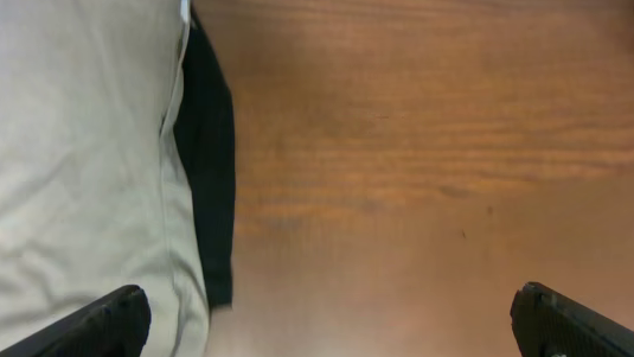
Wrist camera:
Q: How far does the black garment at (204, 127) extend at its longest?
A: roughly 231 millimeters
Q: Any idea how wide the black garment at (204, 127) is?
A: roughly 41 millimeters
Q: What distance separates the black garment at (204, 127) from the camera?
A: roughly 322 millimeters
